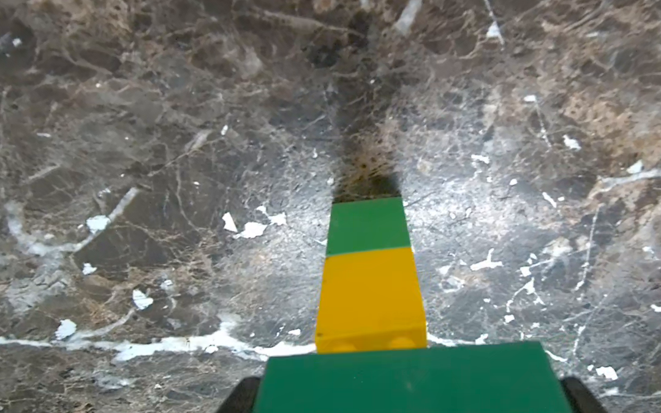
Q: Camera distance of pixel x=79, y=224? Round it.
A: Roughly 20 cm
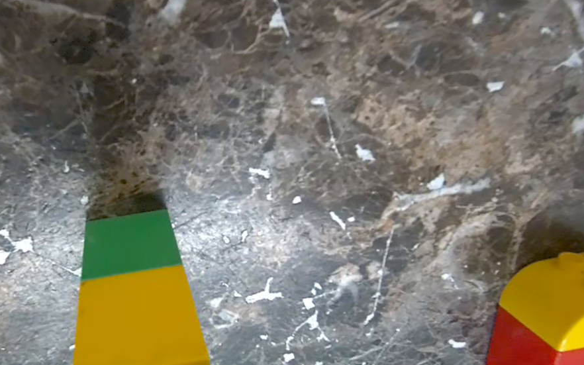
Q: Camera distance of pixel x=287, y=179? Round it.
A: Roughly 18 cm
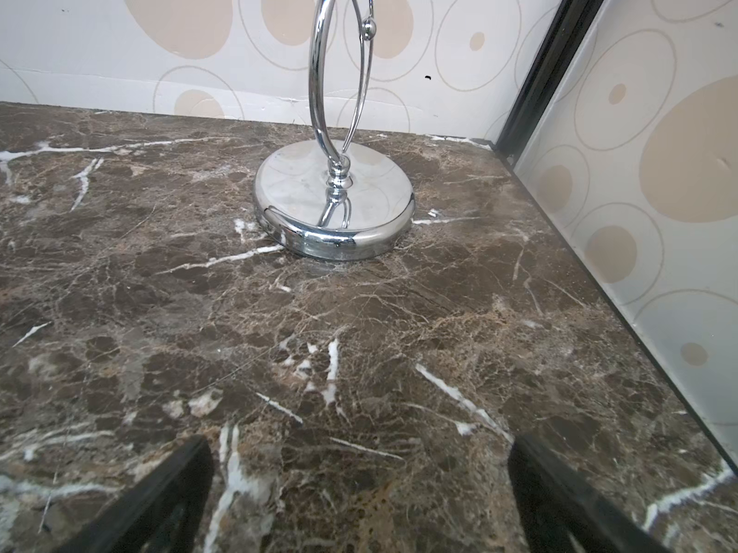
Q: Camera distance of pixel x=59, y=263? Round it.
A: Roughly 20 cm
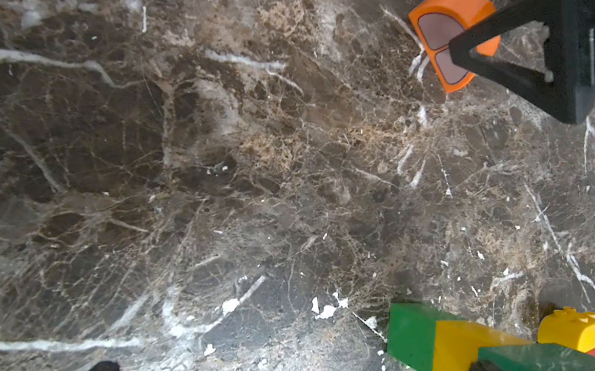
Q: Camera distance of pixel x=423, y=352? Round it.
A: Roughly 21 cm
